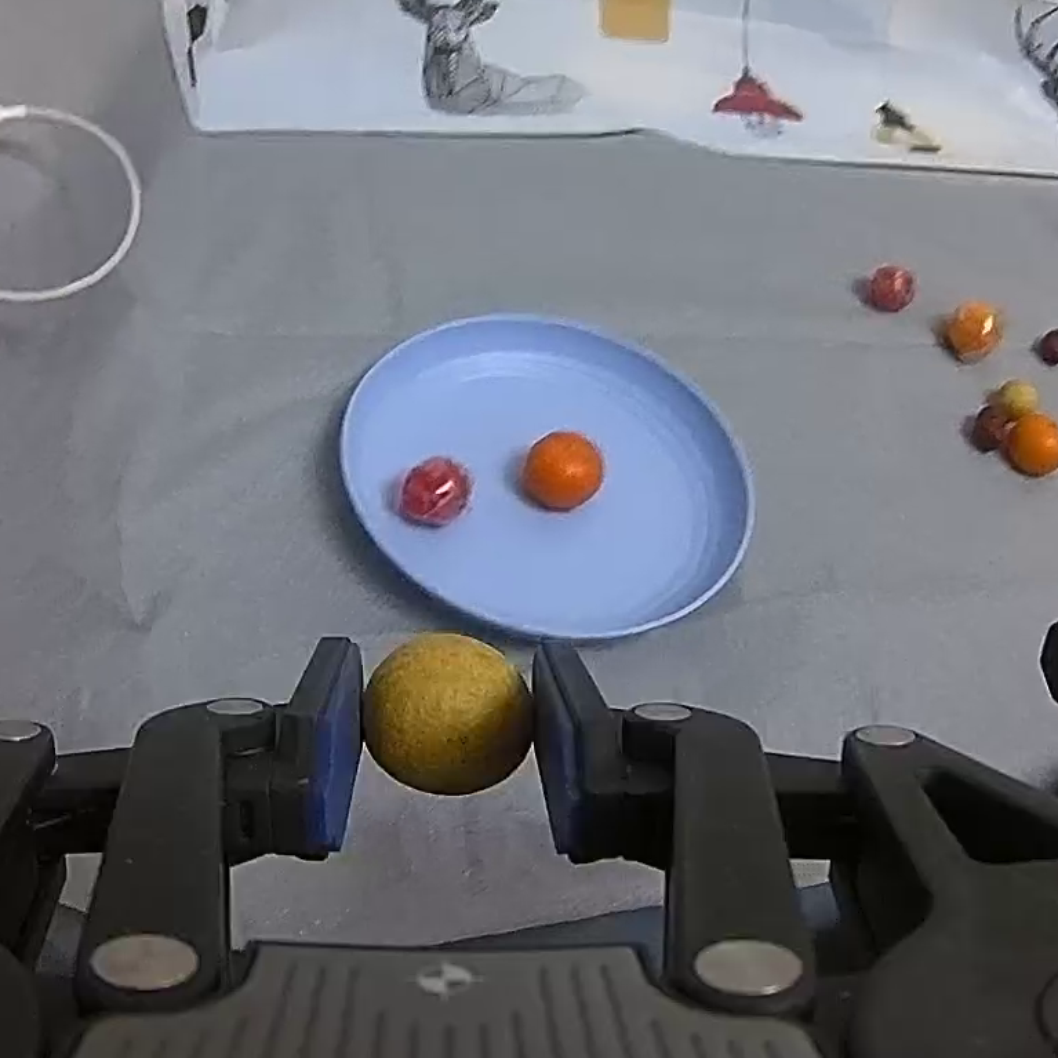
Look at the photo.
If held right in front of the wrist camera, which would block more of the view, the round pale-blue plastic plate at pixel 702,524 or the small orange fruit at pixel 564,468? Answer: The round pale-blue plastic plate
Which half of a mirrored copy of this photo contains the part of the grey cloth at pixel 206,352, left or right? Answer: Right
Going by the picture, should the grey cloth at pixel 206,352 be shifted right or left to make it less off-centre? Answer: Right
